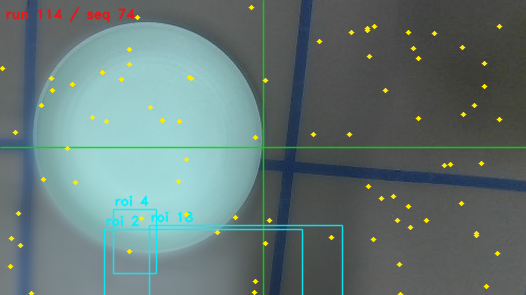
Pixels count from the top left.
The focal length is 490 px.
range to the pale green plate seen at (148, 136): 44.9 cm
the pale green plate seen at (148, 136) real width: 20.2 cm
